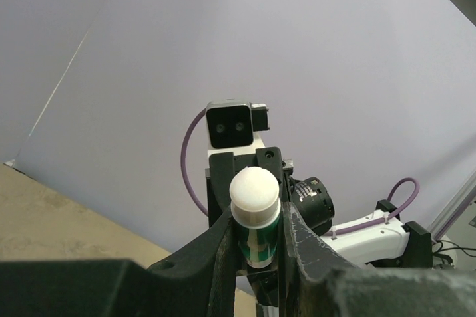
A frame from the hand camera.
**How wide is the glue stick, so I know how far to open the claw, in cm?**
1.7 centimetres

